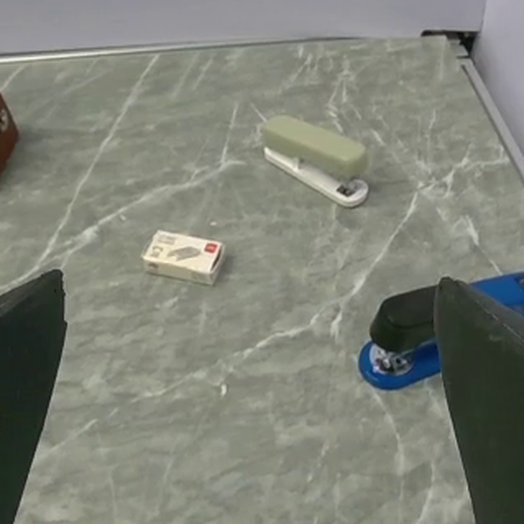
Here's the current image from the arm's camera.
**Next, the distance between the box @ <183, 257> and the stapler @ <317, 156>.**
139 mm.

**With the gripper opened to 50 mm, will the box fit between the fingers?**
Yes.

**What distance separates the stapler @ <317, 156> from the camera?**
533 mm.

